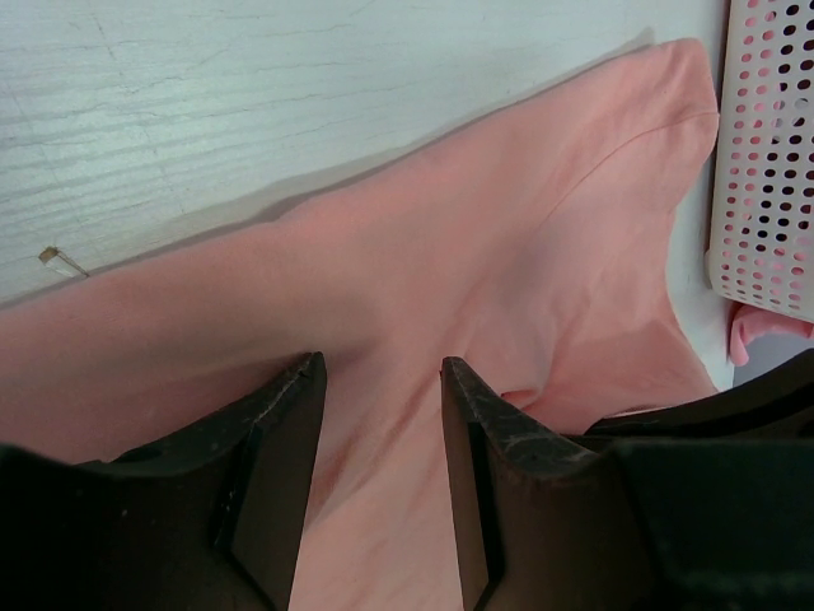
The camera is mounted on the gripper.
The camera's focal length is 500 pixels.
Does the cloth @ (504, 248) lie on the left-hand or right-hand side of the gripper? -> Right!
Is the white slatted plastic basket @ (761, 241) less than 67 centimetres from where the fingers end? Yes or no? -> yes
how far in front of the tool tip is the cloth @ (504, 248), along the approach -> Roughly 0.066 metres ahead of the tips.
